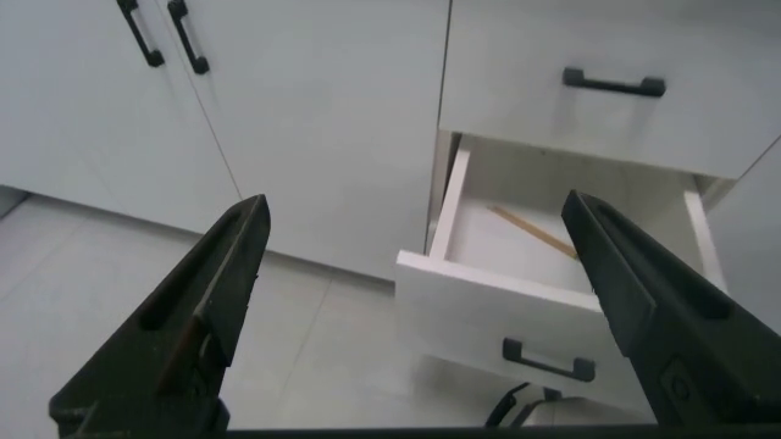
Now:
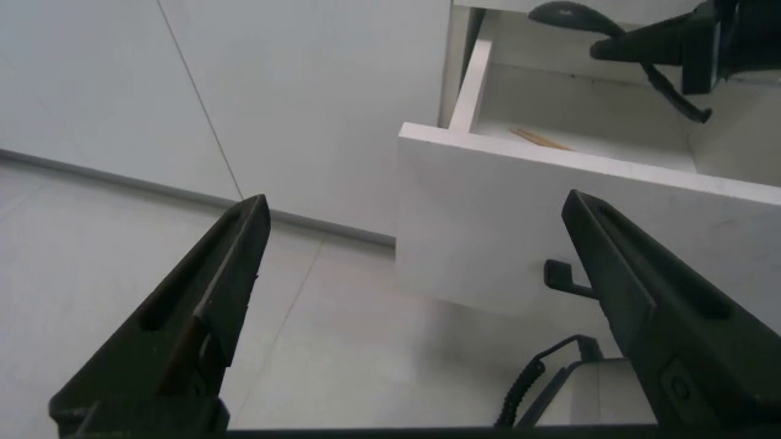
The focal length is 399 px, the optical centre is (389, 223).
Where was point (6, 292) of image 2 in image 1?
[56, 325]
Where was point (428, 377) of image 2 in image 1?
[422, 403]
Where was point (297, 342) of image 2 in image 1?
[309, 371]
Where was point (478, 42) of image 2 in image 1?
[459, 153]
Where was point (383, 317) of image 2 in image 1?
[383, 349]
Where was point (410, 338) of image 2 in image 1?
[406, 368]
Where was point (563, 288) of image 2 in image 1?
[515, 360]
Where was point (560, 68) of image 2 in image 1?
[533, 147]
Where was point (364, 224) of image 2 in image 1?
[367, 271]
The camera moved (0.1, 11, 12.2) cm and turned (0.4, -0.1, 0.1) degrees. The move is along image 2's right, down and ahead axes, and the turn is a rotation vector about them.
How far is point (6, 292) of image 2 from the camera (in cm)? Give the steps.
Same point in image 1: (56, 325)
Lens distortion: small
With the camera's turn undone = (56, 325) rotated by (-0.4, 0.1, -0.1) degrees = (57, 328)
Parallax in x = 57 - 6 = 51 px
Pixels from centre = 57 - 389 = -332 px
Depth = (focal length * move right - pixels from centre * move ahead) / parallax = (399 * 0.1 - (-332) * 12.2) / 51 = (39.9 - (-4050.4)) / 51 = 4090.3 / 51 = 80.2 cm
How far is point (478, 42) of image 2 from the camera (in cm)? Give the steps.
Same point in image 1: (459, 153)
Lens distortion: small
With the camera's turn undone = (459, 153) rotated by (-0.4, 0.1, -0.1) degrees = (460, 156)
Parallax in y = 156 - 42 = 114 px
Pixels from centre = 156 - 223 = -67 px
Depth = (focal length * move down - pixels from centre * move ahead) / parallax = (399 * 11 - (-67) * 12.2) / 114 = (4389 - (-817.4)) / 114 = 5206.4 / 114 = 45.7 cm
